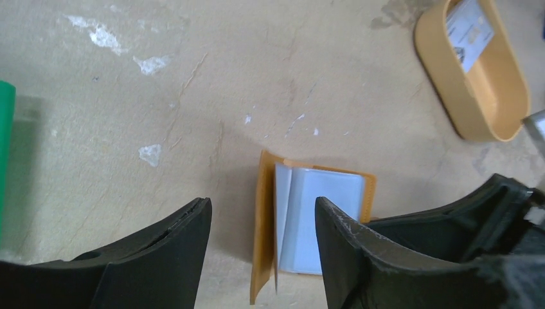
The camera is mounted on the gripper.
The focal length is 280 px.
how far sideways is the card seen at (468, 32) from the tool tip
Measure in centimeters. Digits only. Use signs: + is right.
23.3
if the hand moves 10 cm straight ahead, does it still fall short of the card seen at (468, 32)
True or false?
True
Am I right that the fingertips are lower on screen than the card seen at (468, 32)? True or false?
True
